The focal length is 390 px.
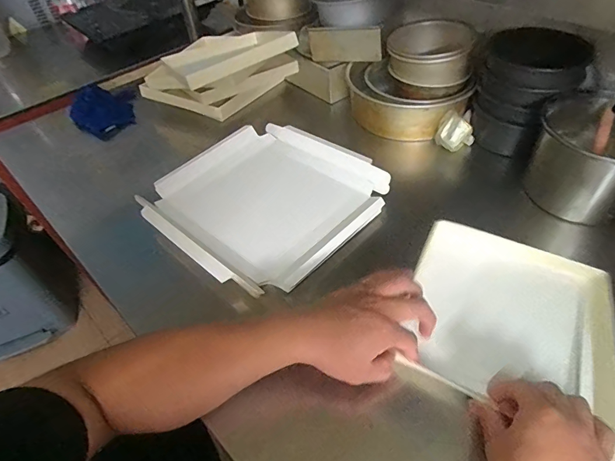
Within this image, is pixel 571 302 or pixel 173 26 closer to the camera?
pixel 571 302

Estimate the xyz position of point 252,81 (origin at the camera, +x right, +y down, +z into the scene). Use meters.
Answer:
(-0.108, -0.299, 0.812)

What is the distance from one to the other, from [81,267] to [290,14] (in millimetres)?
1024

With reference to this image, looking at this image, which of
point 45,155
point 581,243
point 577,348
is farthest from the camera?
point 45,155

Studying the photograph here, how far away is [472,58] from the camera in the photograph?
2.346 feet

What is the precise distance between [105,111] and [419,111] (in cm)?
67.5

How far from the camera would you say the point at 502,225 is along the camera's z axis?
0.697 m

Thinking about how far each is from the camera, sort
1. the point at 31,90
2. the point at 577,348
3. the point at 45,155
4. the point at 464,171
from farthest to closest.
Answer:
the point at 31,90 → the point at 45,155 → the point at 464,171 → the point at 577,348

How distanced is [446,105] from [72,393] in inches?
27.19

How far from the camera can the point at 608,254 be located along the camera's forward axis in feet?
2.071

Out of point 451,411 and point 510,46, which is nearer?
point 451,411

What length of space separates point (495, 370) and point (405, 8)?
0.701 meters

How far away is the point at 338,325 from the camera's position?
1.316 feet

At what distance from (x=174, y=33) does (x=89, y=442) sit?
40.22 inches

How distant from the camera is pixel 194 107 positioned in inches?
34.84

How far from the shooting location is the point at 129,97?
0.922 metres

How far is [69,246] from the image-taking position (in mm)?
1271

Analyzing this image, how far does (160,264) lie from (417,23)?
1.172 m

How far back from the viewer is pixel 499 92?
0.713 metres

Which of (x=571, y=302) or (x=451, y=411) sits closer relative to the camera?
(x=451, y=411)

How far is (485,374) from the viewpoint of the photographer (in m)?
0.435

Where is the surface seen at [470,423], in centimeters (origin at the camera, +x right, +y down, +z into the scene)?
(16.9, 20.1, 39.4)

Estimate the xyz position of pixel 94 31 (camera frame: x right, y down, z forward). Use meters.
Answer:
(-0.634, -0.595, 1.232)
